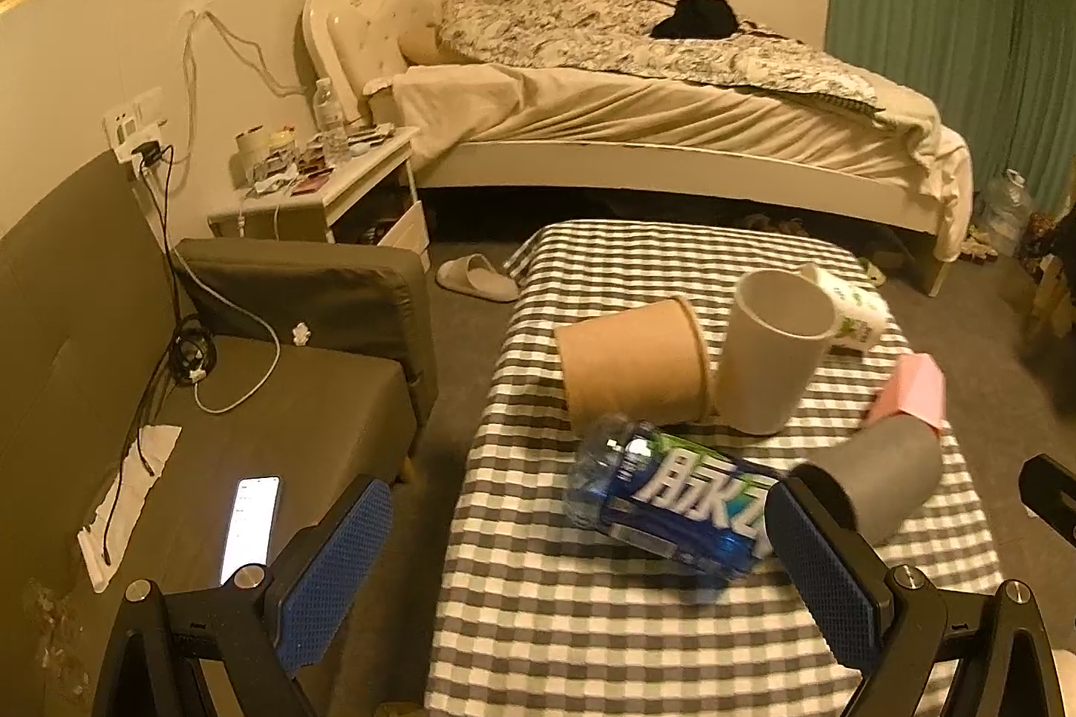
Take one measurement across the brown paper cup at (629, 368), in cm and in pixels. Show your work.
Real size ≈ 8.7 cm
Edges: (563, 380), (708, 355)
Size in pixels = √((708 − 563)² + (380 − 355)²) = 147 px
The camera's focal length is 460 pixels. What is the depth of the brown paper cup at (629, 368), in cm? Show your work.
Depth = focal length × real size / size in pixels = 460 × 8.7 / 147 = 27.2 cm
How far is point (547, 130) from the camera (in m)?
1.162
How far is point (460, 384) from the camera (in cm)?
102.4
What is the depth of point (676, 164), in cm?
117.1
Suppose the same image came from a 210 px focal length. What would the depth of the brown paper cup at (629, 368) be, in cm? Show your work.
Depth = focal length × real size / size in pixels = 210 × 8.7 / 147 = 12.4 cm
